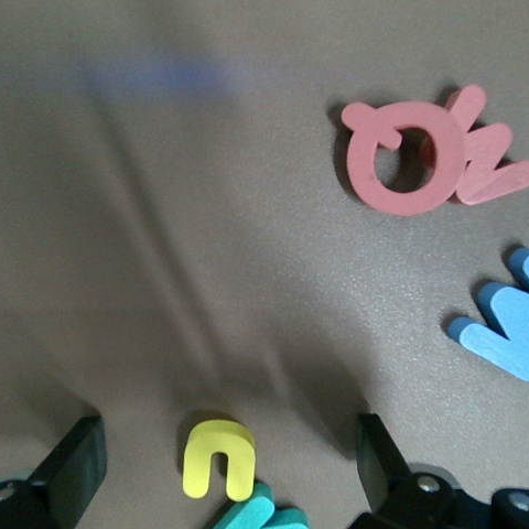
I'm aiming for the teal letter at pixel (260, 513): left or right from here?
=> right
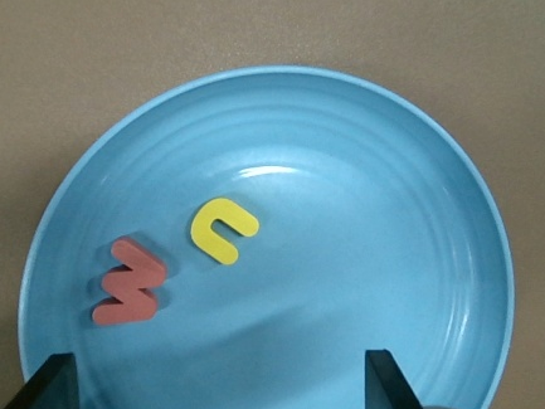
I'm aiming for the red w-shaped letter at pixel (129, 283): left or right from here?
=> left
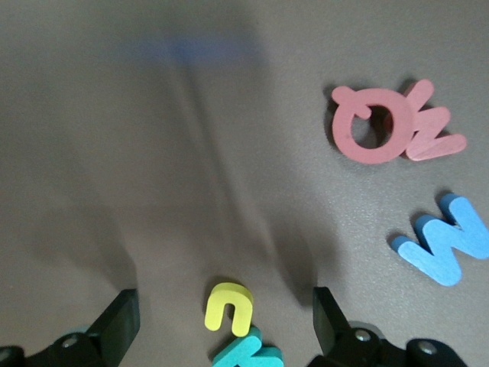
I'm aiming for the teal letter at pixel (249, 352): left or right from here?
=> right
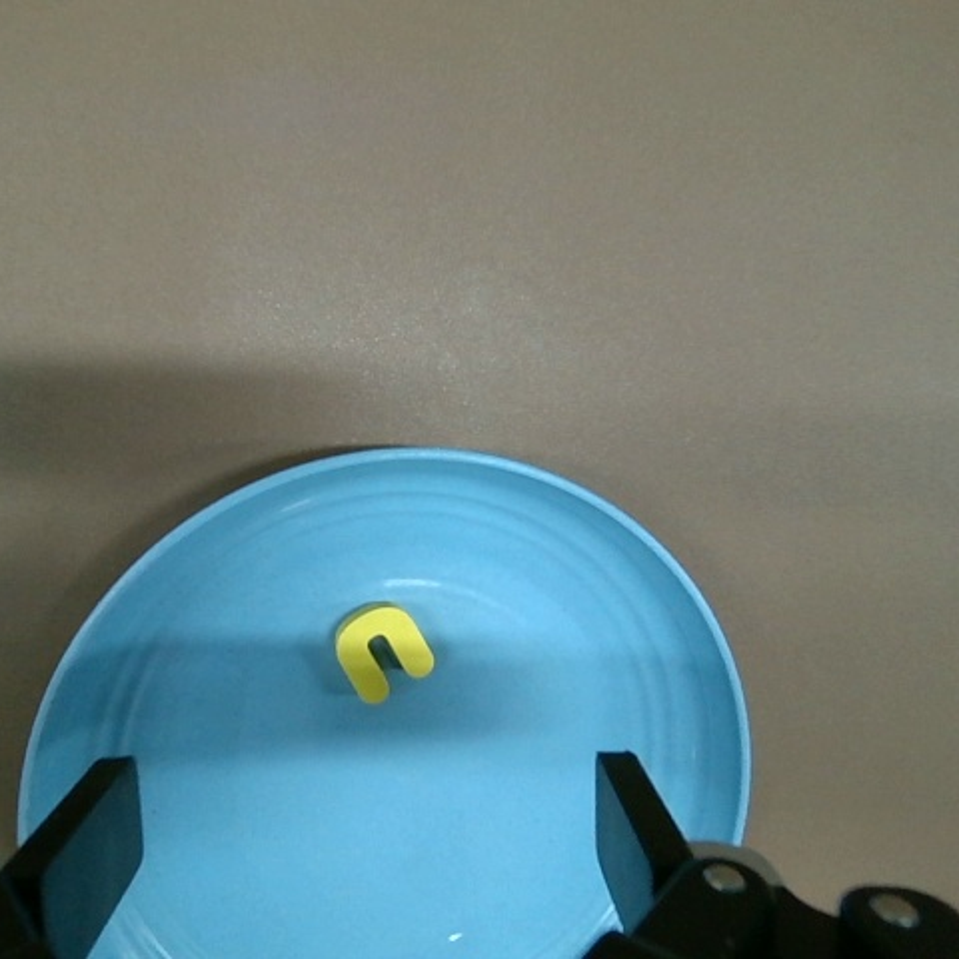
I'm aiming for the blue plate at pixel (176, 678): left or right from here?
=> left
